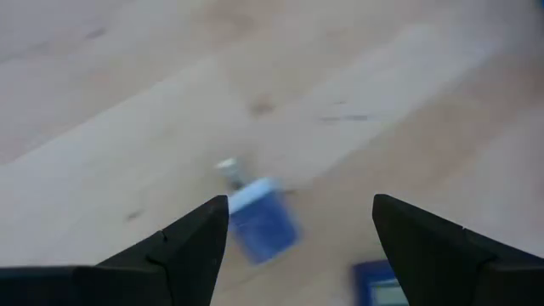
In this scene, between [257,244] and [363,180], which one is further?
[363,180]

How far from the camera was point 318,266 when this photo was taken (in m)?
0.160

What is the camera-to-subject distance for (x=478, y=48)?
0.187 metres

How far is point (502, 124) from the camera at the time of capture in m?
0.186

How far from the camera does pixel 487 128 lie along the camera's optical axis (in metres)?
0.184

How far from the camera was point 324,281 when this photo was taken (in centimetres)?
16.0

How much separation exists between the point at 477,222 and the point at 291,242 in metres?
0.127

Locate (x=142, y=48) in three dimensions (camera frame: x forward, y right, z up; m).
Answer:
(0.151, -0.073, 0.059)

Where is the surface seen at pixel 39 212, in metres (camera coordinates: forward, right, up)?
(0.138, -0.119, -0.029)

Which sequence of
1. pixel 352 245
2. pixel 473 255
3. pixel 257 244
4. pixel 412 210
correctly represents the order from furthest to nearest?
pixel 352 245
pixel 257 244
pixel 412 210
pixel 473 255

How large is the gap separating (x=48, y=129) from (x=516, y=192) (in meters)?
0.288

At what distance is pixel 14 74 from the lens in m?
0.140

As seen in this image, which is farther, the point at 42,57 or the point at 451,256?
the point at 42,57

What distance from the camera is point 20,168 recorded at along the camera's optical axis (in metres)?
0.138

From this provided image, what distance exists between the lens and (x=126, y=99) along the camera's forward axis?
14.8 cm

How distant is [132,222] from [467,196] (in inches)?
8.08

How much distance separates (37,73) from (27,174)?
2.07 inches

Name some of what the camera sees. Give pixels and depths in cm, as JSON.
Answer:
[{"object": "bluish block", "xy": [261, 223], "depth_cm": 14.2}]
